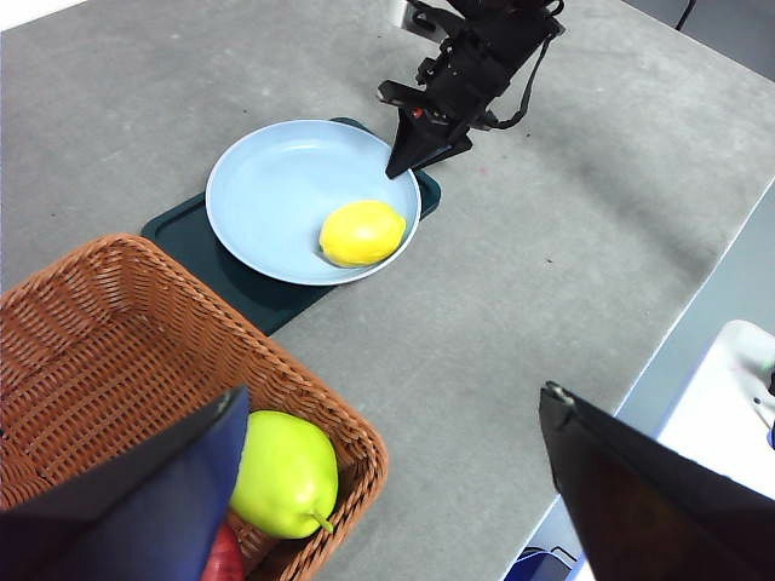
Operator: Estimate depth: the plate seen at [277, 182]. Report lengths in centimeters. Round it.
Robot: Approx. 57 centimeters.
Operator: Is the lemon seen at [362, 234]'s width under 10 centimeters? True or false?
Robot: True.
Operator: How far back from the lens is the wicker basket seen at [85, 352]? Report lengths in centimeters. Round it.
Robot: Approx. 44 centimeters.
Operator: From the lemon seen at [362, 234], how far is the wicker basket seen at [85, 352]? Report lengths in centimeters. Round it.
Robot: Approx. 24 centimeters.
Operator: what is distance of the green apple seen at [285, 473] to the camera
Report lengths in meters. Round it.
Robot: Approx. 0.33 meters.
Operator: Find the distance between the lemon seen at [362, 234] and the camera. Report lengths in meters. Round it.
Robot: Approx. 0.49 meters.
